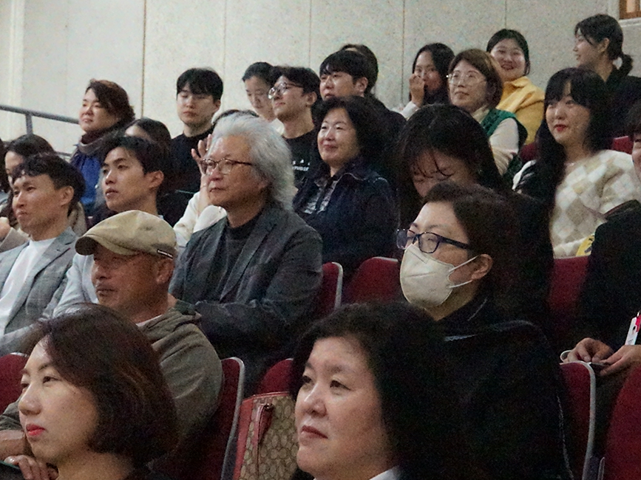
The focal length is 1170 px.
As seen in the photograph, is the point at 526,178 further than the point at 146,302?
Yes

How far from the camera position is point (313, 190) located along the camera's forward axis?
408cm

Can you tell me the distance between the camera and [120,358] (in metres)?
1.92

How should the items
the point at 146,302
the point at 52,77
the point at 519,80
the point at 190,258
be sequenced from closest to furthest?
1. the point at 146,302
2. the point at 190,258
3. the point at 519,80
4. the point at 52,77

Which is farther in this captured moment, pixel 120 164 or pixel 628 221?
pixel 120 164

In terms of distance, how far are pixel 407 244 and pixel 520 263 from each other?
11.0 inches

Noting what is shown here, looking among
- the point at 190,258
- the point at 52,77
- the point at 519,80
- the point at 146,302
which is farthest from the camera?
the point at 52,77

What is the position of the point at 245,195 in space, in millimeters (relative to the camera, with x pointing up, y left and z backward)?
(126, 212, -3326)

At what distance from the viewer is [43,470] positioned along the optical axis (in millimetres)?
2204

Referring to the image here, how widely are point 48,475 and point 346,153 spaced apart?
2.00 m

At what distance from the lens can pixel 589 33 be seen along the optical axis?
526 cm

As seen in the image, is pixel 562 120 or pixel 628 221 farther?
pixel 562 120

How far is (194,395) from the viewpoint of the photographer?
241cm

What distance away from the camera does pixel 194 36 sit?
7900 millimetres

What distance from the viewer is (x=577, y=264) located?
10.6 ft

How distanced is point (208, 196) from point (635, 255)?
1486 mm

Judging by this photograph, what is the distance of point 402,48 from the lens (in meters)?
6.84

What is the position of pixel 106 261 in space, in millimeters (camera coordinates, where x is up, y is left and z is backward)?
(-49, 496, -2750)

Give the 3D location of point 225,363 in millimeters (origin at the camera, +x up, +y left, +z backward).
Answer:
(-270, 208, -2568)

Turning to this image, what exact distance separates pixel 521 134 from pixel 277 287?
214 cm

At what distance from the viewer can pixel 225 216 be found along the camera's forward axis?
3575 millimetres

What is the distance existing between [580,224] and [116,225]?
5.34ft

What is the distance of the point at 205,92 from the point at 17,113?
3202 mm
